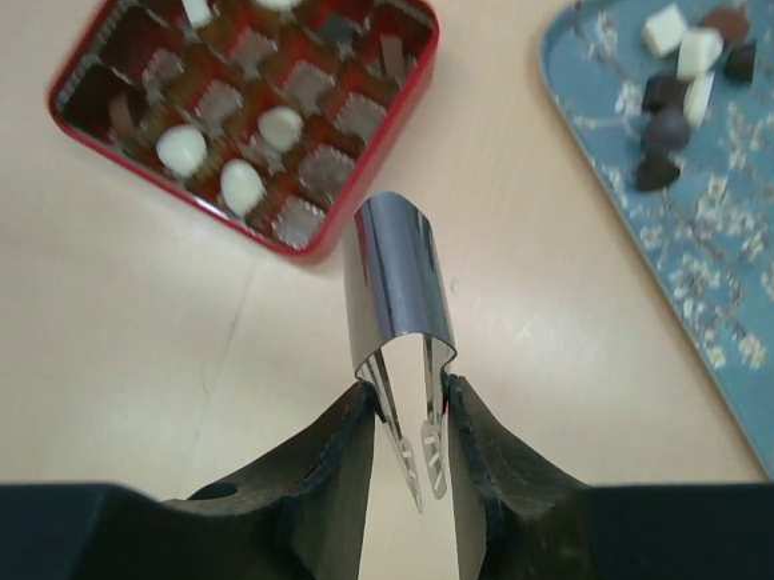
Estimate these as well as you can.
| left/right shift for the blue floral tray at (745, 244) | 24 cm to the right |
| sideways alignment to the red box at (211, 78) | 14 cm to the left |
